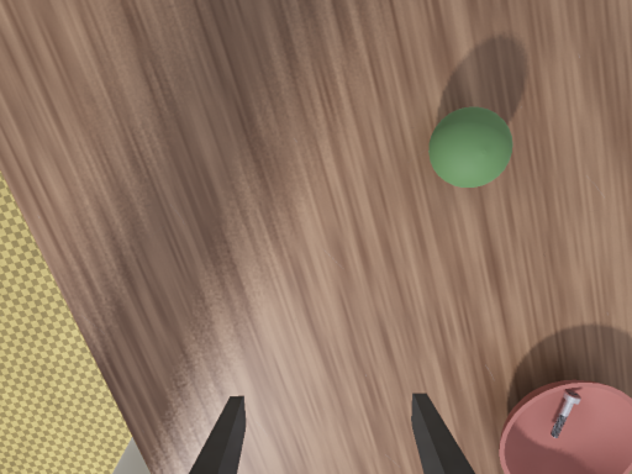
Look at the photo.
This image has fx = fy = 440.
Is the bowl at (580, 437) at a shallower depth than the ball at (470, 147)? No
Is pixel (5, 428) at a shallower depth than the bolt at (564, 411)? No
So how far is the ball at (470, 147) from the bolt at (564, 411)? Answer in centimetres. 18.7cm
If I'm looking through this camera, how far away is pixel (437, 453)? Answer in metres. 0.097m
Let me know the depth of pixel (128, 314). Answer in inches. 10.6in
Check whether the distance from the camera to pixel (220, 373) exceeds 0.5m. No
